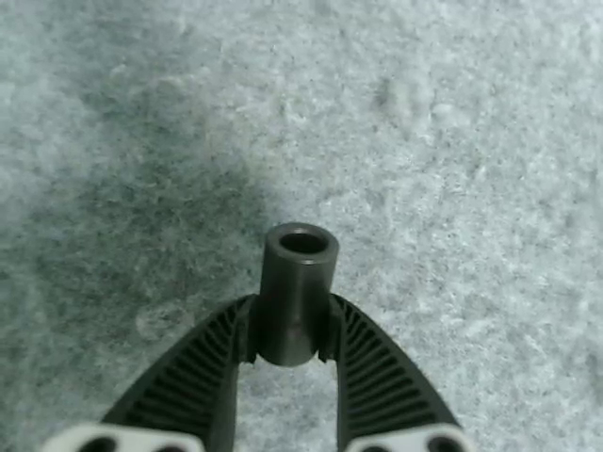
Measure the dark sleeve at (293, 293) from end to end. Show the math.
Physical size ~ 4.0 cm
Edge pixels: (284, 365), (302, 223)
Size in pixels = sqrt((302 - 284)**2 + (365 - 223)**2) = 143 px
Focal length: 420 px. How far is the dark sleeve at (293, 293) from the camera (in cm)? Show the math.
Depth = focal length * physical size / size in pixels = 420 * 4.0 / 143 = 11.7 cm
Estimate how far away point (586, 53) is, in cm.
20.8
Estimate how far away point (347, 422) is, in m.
0.08
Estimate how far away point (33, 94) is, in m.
0.15
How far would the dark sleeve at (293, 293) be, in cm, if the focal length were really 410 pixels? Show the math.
Depth = focal length * physical size / size in pixels = 410 * 4.0 / 143 = 11.5 cm
